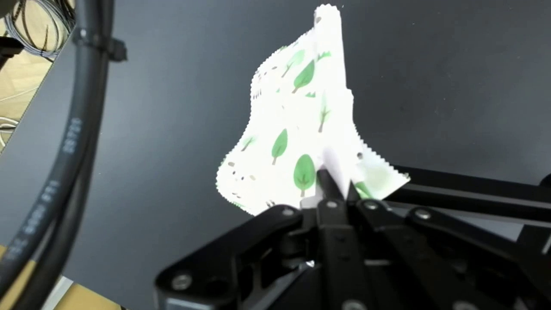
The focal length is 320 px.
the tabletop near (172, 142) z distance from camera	16.6 in
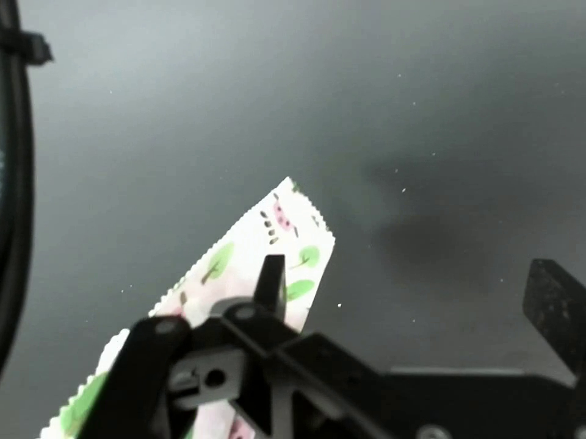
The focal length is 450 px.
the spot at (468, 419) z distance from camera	3.2 in
